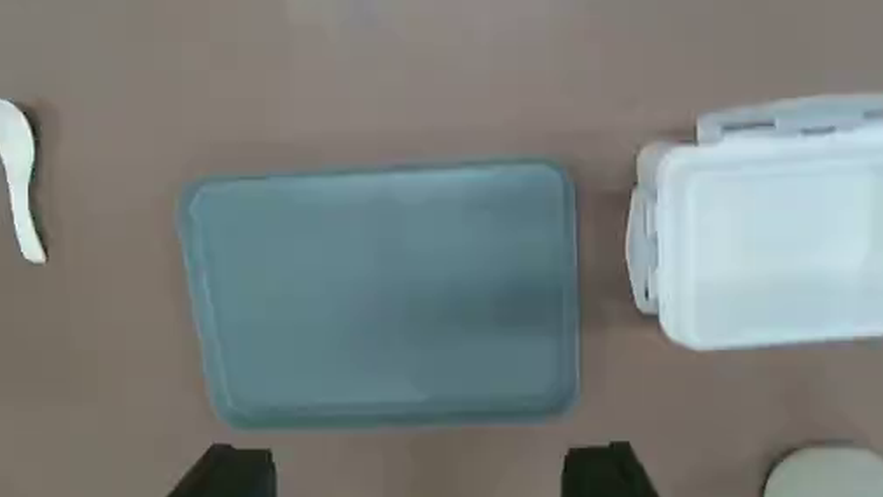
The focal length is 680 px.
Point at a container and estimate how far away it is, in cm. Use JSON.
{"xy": [817, 219], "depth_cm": 58.8}
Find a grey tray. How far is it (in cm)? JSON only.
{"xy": [397, 294], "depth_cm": 62.0}
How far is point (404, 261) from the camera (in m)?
0.611
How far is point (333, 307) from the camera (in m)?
0.624
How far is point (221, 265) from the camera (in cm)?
61.6
